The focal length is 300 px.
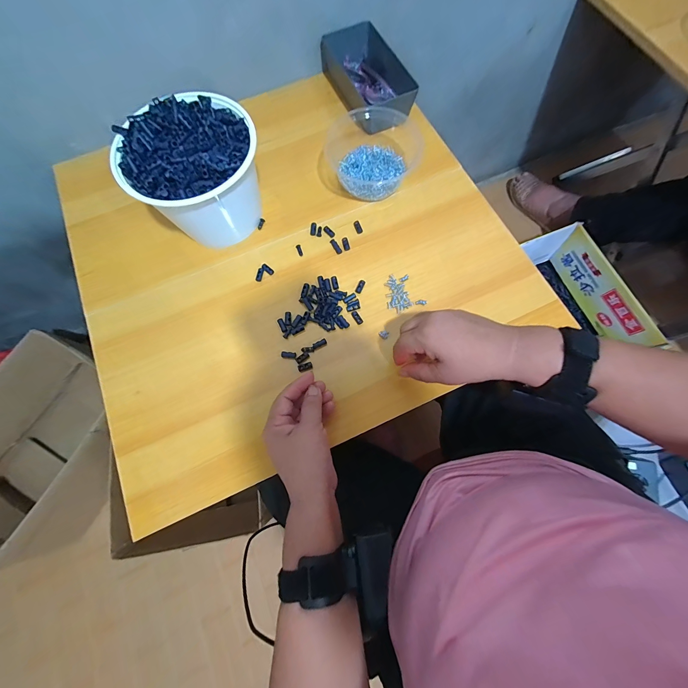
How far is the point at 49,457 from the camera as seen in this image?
82.3cm

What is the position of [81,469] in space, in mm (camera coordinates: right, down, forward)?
(-636, 304, 732)

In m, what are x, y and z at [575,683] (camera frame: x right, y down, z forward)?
(0.132, 0.192, 0.172)

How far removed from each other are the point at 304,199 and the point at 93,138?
0.365 meters

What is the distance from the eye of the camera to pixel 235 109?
0.372 metres

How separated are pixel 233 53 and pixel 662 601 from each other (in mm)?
750

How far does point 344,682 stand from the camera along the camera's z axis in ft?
0.765

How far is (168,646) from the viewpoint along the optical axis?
28.78 inches

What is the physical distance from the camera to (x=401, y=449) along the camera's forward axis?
0.784 meters

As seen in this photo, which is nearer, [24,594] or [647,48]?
[647,48]

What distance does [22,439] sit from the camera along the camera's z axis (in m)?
0.793

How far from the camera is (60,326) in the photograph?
0.820m

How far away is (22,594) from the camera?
74.5 cm

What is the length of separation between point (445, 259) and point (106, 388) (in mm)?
484

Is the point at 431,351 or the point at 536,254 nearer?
the point at 431,351

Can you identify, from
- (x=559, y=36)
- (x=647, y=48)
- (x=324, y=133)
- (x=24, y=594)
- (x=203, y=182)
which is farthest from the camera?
(x=24, y=594)

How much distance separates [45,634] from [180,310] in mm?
940

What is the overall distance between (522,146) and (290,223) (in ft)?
2.996

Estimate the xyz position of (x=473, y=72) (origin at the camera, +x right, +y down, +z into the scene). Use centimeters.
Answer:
(29.3, -61.4, 68.3)

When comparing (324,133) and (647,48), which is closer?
(324,133)

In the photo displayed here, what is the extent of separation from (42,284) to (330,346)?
74.5cm

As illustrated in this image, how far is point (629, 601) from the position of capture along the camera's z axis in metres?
0.175

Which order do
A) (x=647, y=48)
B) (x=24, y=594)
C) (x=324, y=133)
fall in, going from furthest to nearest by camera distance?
(x=24, y=594) → (x=647, y=48) → (x=324, y=133)
